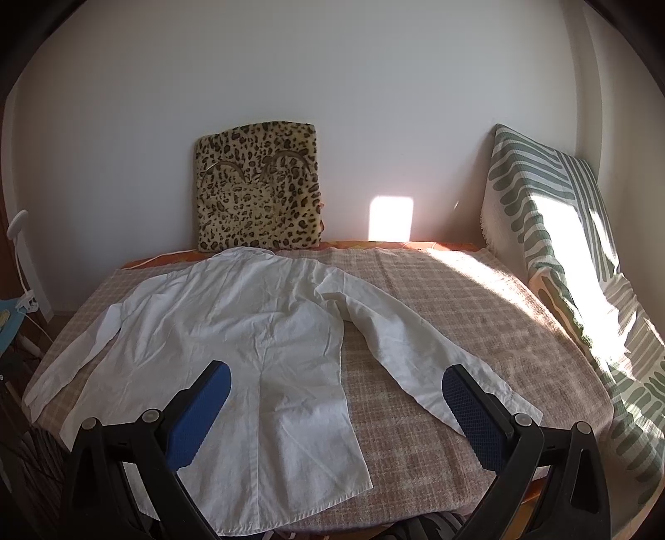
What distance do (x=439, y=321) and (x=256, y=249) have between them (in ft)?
1.603

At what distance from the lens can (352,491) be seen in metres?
0.206

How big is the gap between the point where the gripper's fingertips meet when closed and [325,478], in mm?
192

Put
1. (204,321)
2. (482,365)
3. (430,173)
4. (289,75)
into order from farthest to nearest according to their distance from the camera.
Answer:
(430,173) → (289,75) → (204,321) → (482,365)

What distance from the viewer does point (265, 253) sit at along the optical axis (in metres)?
0.637

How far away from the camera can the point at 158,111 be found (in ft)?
1.794

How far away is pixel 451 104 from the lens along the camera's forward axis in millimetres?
587

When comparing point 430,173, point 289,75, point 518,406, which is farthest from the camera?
point 430,173

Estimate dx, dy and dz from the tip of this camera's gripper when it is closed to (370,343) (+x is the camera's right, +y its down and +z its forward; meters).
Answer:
(0.053, 0.045, 0.239)

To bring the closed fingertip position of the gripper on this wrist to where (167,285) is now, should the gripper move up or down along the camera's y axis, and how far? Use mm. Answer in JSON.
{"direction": "up", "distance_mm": 43}

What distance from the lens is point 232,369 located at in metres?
0.345

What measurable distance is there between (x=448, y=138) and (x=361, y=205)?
1.227ft

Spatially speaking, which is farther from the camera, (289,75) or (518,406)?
(289,75)

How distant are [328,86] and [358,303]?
636mm

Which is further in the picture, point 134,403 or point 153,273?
point 153,273

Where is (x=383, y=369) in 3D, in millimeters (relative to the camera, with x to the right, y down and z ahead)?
(71, 116, 348)

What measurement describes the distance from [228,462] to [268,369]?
0.150 m

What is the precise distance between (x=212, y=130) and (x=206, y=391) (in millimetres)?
826

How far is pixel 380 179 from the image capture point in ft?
2.413

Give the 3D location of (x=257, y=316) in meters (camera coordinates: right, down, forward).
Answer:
(-0.139, 0.050, 0.443)

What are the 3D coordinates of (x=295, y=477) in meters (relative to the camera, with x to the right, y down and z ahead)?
(-0.042, 0.205, 0.217)

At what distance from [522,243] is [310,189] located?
63.0 cm

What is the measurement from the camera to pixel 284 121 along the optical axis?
60.0 cm

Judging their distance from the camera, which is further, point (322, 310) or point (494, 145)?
point (494, 145)

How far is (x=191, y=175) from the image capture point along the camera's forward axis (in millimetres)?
693

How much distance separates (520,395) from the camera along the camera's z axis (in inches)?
10.92

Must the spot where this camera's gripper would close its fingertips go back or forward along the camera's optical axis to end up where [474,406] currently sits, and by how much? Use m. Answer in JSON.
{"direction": "back", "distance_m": 0.054}
